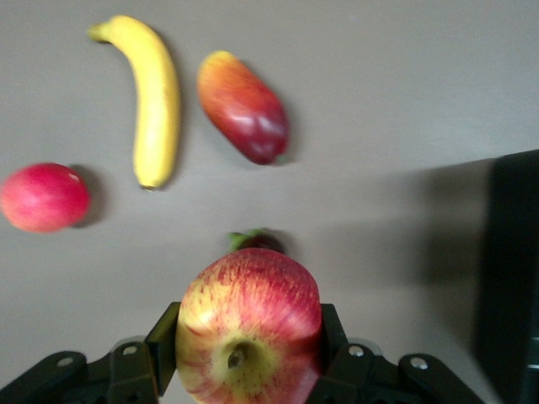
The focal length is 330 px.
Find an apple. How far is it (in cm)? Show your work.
Pixel: (249, 327)
Edges: (177, 325), (321, 325)
Span in pixels = 321 − 177 = 144 px
Physical span ≈ 6.1 cm
Distance from the camera = focal length × physical span / span in pixels = 330 × 6.1 / 144 = 14.0 cm
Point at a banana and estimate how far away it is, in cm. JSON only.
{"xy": [137, 41], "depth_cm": 33.0}
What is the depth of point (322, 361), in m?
0.138
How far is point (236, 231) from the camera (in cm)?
37.0
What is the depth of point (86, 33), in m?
0.369
